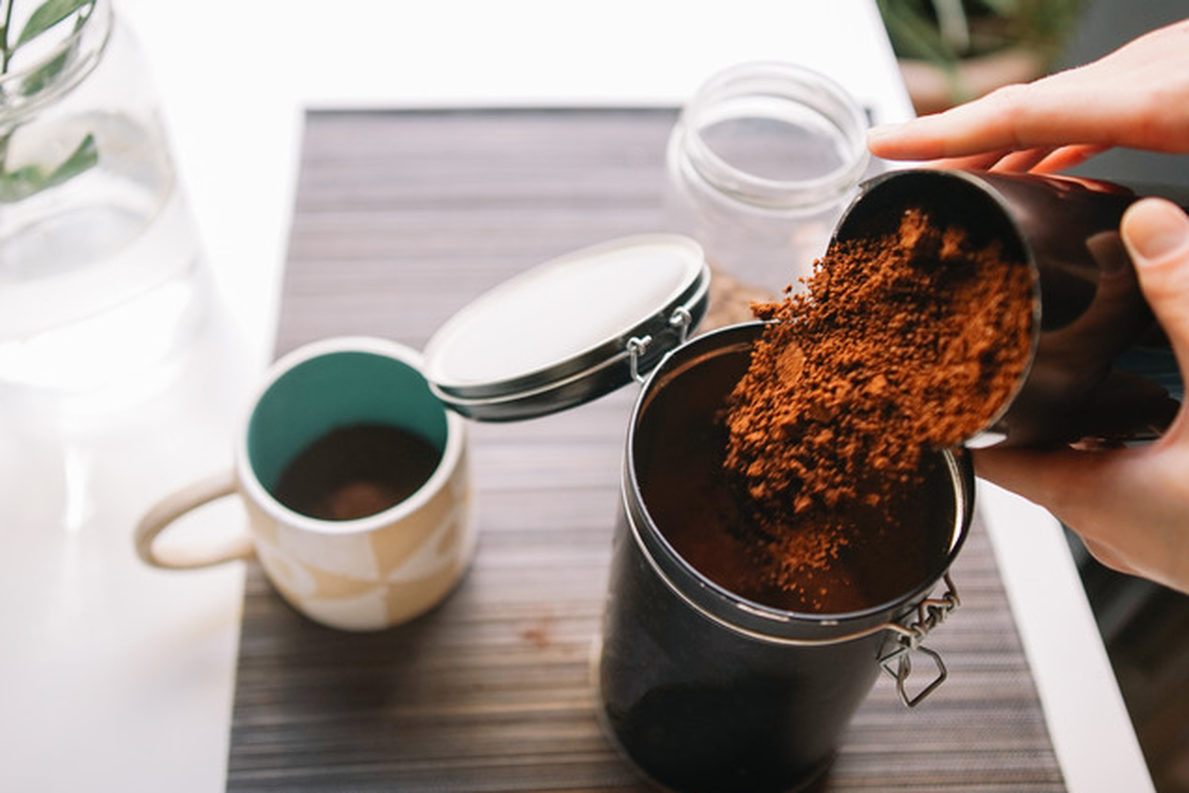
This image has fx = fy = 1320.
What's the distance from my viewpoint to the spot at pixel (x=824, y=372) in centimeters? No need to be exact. Somewhere near 38 cm.
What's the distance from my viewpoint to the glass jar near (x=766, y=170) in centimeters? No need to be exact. Somewhere near 61 cm.
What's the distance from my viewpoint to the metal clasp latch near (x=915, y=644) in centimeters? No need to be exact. Somewhere near 38 cm.
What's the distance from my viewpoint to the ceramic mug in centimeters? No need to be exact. Somewhere near 45 cm.
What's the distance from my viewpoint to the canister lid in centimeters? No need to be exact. Somewhere near 44 cm.
